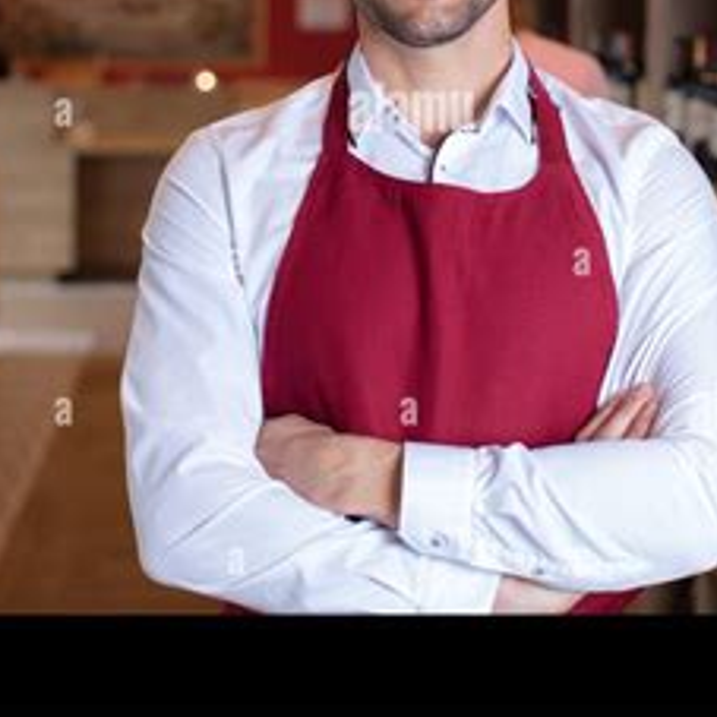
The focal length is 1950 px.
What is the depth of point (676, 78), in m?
2.67
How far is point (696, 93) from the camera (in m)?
2.58
